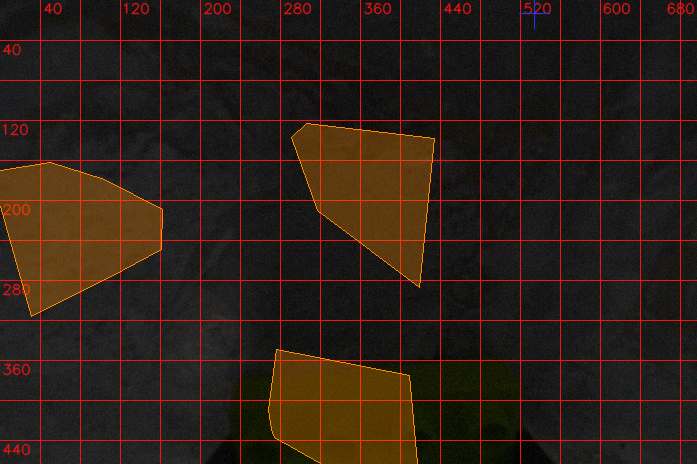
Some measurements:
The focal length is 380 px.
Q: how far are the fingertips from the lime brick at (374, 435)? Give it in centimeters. The lime brick at (374, 435) is 1.6 cm away.
